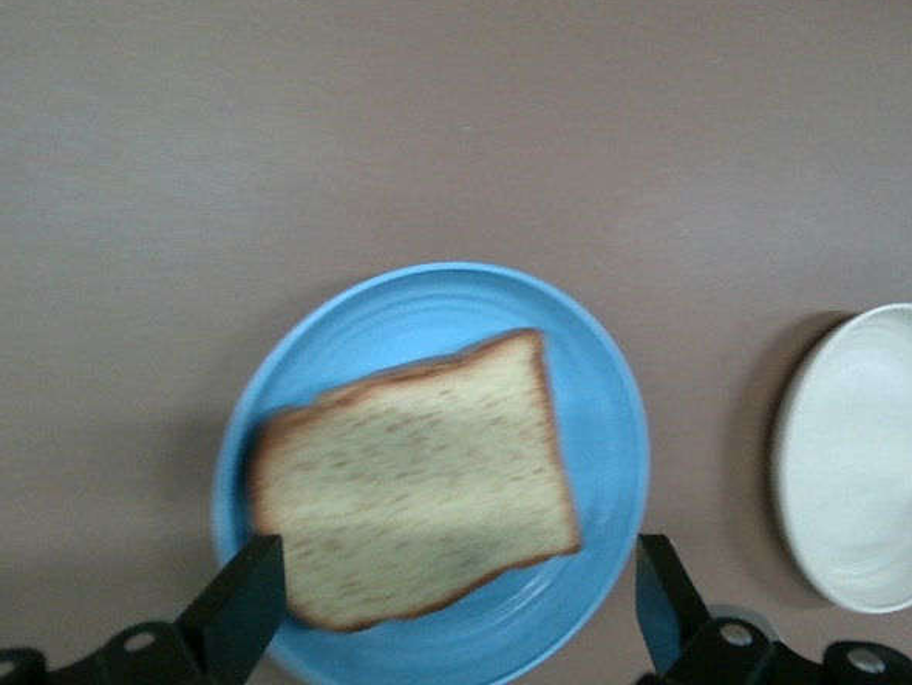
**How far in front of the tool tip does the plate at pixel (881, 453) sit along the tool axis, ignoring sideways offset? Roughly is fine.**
24 centimeters.

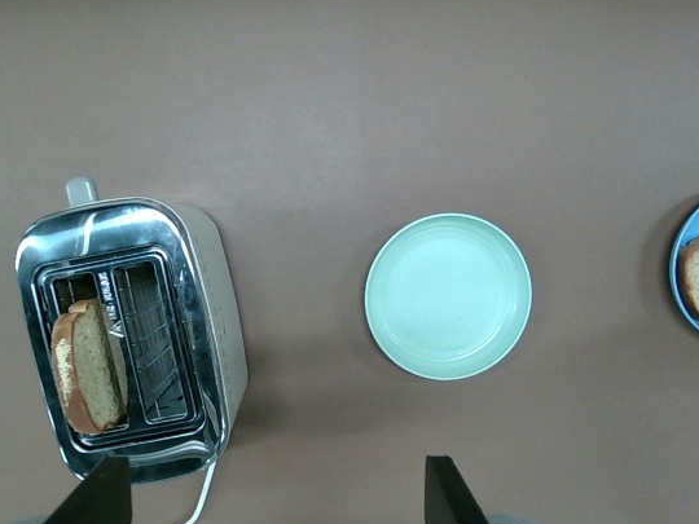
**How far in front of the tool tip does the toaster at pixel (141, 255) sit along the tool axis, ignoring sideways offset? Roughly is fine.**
26 centimeters.

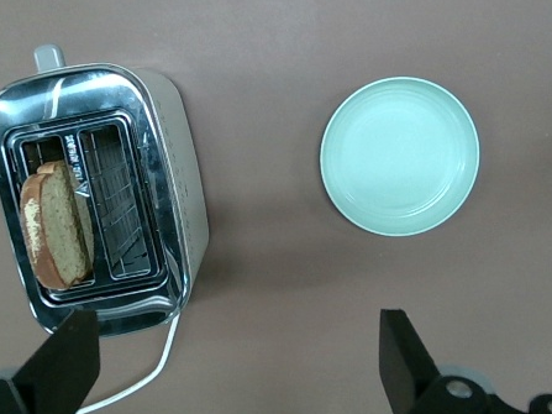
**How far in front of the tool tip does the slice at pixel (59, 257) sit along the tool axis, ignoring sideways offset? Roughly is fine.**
23 centimeters.

